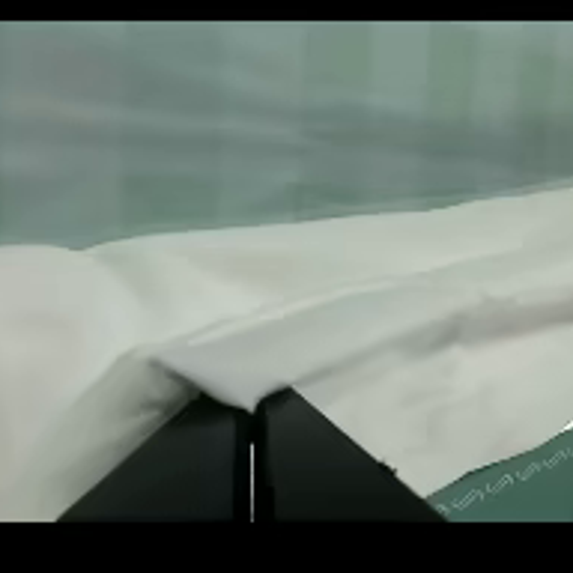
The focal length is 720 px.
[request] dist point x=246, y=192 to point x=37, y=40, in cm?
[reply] 9.1
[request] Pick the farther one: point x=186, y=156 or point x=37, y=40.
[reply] point x=186, y=156
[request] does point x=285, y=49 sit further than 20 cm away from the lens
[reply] yes
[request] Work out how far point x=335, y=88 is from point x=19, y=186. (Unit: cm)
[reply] 13.8
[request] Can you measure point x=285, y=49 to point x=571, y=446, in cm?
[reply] 35.3
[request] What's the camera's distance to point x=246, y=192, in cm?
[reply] 26.6
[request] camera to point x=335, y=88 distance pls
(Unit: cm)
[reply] 29.0
